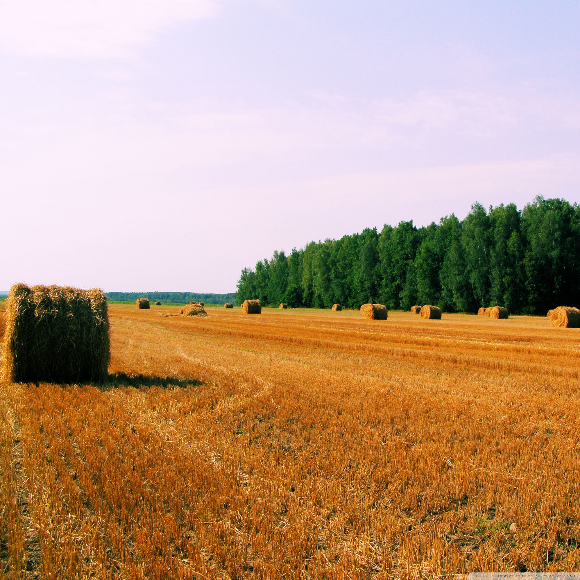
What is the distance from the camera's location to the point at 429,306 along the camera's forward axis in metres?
41.8

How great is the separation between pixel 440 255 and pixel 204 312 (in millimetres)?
44005

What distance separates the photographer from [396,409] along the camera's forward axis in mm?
7582

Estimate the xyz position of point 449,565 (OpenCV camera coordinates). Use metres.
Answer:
(1.17, 2.02, 3.41)

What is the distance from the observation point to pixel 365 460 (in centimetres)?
534

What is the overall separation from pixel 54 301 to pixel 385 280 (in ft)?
239

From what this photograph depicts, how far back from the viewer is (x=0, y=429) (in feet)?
20.9

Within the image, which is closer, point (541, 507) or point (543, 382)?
point (541, 507)

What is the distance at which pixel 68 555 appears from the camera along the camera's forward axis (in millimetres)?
3439

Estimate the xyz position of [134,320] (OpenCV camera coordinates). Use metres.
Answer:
(-10.94, 2.16, 32.72)

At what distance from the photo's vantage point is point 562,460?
5.56 meters

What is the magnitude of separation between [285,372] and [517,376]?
18.2ft

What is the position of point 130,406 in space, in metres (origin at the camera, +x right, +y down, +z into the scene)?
(-2.63, 1.92, 7.67)

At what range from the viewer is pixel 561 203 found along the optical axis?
6094cm

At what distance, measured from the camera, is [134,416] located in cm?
712

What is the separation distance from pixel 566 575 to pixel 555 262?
200ft

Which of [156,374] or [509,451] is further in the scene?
[156,374]

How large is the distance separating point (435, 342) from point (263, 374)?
1034 cm

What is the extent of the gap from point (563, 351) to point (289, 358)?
31.8 ft

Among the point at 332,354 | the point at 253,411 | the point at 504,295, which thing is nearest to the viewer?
the point at 253,411

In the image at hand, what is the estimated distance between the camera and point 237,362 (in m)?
12.5

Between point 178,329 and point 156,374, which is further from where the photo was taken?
point 178,329

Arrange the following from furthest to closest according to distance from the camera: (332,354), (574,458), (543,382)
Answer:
(332,354) > (543,382) > (574,458)
